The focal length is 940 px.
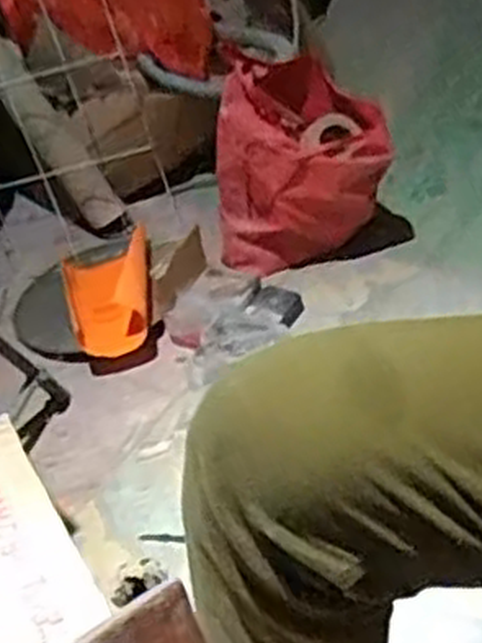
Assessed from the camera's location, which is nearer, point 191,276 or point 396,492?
point 396,492

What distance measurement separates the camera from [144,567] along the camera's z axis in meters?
1.07

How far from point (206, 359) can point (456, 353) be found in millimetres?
845

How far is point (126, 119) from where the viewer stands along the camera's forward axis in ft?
5.20

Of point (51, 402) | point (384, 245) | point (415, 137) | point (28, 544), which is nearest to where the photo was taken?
point (28, 544)

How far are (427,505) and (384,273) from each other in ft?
3.50

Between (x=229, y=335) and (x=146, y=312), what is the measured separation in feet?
0.50

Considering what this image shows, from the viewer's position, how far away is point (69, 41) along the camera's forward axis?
4.937 ft

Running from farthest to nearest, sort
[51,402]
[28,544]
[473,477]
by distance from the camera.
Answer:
[51,402] → [28,544] → [473,477]

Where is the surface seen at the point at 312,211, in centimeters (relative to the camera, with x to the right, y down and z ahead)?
(11.1, -16.4, 143.5)

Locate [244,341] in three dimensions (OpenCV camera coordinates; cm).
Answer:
(0.7, 3.0, 133.0)

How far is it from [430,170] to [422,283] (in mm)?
268

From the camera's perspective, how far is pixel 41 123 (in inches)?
61.22

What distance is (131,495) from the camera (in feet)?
4.09

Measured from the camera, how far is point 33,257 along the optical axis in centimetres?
169.5

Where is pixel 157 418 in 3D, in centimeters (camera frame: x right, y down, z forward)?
(-11.5, 14.0, 135.2)

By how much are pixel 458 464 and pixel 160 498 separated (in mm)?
842

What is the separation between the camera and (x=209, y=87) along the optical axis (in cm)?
159.9

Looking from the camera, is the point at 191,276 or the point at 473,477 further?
the point at 191,276

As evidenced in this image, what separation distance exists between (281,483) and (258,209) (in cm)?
102.4

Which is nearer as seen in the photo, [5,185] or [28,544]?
[28,544]

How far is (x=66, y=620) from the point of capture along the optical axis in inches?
24.53

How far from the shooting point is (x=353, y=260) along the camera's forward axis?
4.961ft
